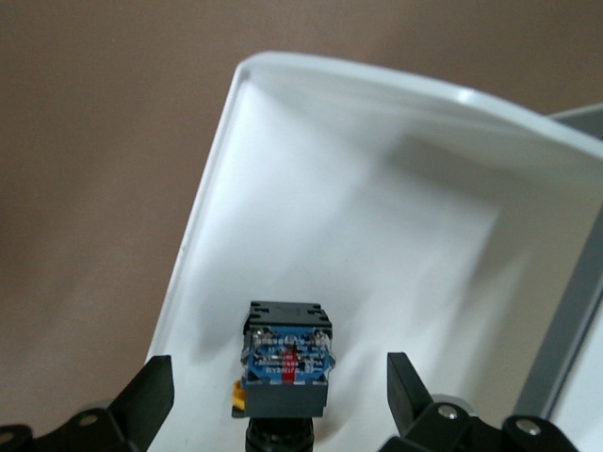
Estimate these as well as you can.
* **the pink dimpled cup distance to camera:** can't see any pink dimpled cup
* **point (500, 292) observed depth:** 16.1 centimetres
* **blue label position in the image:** (287, 363)
